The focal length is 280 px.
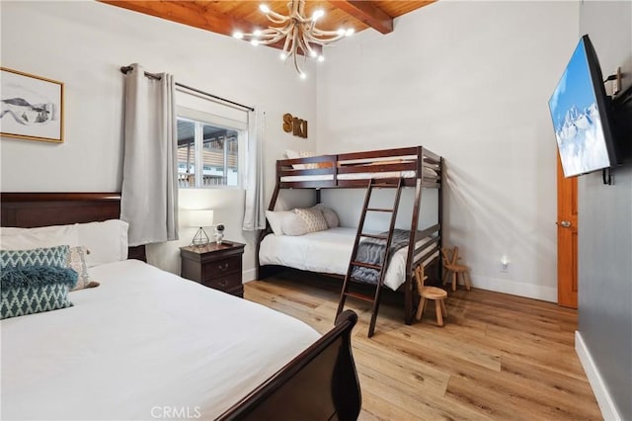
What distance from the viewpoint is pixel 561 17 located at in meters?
3.00

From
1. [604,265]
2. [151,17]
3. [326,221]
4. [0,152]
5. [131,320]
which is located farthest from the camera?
[326,221]

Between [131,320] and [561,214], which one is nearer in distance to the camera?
[131,320]

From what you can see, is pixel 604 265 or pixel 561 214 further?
pixel 561 214

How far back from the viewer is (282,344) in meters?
1.08

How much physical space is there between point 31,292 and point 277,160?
311 centimetres

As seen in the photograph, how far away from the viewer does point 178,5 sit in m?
2.96

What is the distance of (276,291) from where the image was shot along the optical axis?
351cm

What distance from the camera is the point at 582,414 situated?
156 cm

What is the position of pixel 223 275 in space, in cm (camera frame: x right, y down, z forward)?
(-96, 67, 293)

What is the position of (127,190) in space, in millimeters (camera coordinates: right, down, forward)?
(-1680, -181, 2523)

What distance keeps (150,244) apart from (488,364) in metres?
3.07

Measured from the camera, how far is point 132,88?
254cm

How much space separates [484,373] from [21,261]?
2.85 metres

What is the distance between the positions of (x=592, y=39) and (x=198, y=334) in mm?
2922

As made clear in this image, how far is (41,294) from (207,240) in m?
1.97

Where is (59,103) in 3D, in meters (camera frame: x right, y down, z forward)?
(-2.01, -0.84, 2.22)

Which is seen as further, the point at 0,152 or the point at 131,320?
the point at 0,152

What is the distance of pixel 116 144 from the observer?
2.54 meters

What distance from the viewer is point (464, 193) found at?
362 cm

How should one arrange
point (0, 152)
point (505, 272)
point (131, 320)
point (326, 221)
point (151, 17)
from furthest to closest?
point (326, 221), point (505, 272), point (151, 17), point (0, 152), point (131, 320)

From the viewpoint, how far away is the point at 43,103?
7.05ft

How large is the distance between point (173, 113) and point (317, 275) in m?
2.72
